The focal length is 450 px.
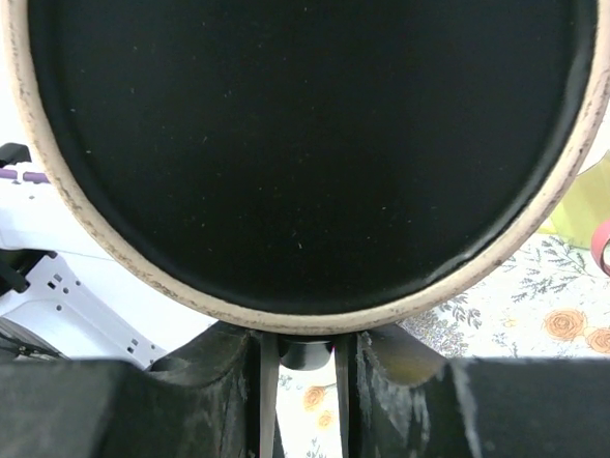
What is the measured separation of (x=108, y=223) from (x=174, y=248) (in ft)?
0.043

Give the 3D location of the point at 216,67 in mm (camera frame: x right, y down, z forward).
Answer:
(-16, -29, 80)

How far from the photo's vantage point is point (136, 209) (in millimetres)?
86

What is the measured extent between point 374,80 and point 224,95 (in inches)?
1.07

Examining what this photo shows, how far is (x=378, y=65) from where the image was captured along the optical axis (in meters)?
0.080

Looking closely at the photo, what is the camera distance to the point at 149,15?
0.078 metres

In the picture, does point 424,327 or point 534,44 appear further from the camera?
point 424,327

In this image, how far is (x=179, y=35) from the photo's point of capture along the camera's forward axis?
0.079 meters

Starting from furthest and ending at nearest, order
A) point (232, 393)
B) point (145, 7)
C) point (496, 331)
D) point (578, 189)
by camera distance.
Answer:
1. point (496, 331)
2. point (578, 189)
3. point (145, 7)
4. point (232, 393)

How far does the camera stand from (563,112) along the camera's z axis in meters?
0.082

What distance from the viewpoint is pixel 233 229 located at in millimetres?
87

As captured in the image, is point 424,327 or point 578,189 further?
point 424,327

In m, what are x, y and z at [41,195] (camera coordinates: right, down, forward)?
(-0.207, -0.027, 0.353)

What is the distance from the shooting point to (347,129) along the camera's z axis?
8.2 centimetres

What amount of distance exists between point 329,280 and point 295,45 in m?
0.045

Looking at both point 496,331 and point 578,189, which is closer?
point 578,189

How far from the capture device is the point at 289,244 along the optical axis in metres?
0.088

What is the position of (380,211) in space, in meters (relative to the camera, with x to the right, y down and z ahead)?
(0.015, -0.003, 0.086)

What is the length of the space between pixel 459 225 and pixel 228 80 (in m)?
0.052

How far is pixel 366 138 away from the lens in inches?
3.27

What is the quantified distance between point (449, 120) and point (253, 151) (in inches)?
1.46

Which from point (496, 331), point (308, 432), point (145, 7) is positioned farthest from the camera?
point (308, 432)

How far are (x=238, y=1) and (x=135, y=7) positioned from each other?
0.060 ft
